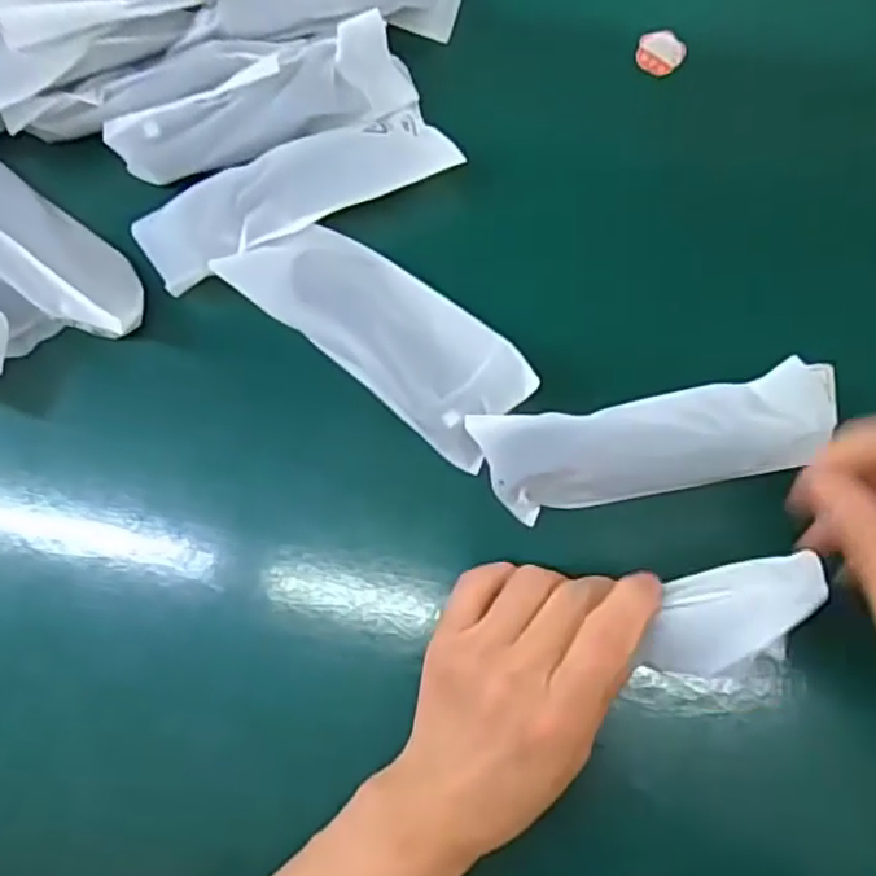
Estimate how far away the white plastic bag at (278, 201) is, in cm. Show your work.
Opposite edges: (150, 260), (435, 127)
Physical size: about 14.8 cm
Apparent size = sqrt((435 - 150)^2 + (260 - 127)^2) = 315 px
Focal length: about 790 px
Distance = focal length * physical size / apparent size = 790 * 14.8 / 315 = 37.1 cm
